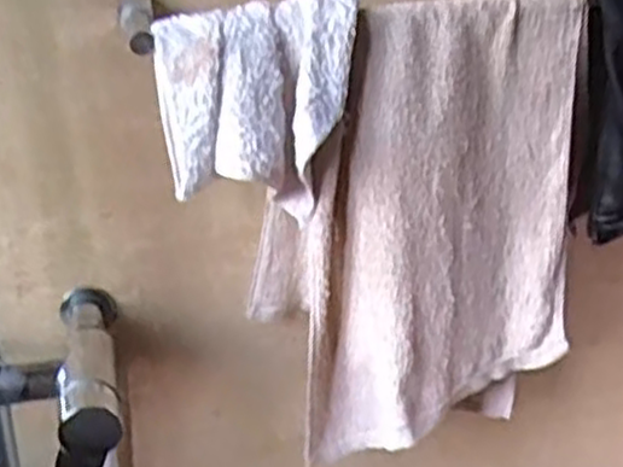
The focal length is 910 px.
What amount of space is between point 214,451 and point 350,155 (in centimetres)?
33.7

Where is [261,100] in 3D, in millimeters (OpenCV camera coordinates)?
(-34, -89, 609)

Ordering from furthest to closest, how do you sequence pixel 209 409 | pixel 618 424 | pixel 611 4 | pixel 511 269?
pixel 618 424 → pixel 209 409 → pixel 511 269 → pixel 611 4

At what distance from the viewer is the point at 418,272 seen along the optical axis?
699 millimetres

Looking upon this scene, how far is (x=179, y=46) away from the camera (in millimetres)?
591

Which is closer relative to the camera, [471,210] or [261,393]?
[471,210]

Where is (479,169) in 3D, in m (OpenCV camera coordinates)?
(0.125, -0.048, 0.688)

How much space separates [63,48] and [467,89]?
0.29 m

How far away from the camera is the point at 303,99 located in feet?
2.03

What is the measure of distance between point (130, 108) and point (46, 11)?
92mm

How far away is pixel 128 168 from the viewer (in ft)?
2.28

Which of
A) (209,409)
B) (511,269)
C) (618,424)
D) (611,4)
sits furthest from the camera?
(618,424)

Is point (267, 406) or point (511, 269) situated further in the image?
point (267, 406)

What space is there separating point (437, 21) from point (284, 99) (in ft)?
0.39

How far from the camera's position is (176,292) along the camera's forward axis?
0.76 m

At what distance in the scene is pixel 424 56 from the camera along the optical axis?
0.64 m

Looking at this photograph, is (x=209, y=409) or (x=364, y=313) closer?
(x=364, y=313)

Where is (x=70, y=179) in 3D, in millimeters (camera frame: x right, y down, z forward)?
(-185, -42, 691)

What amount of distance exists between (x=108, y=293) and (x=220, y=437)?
0.18 meters

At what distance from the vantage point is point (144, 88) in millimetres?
660

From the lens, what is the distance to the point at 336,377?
2.524ft

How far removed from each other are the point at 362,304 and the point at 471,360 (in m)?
0.11

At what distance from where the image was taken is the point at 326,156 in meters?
0.65
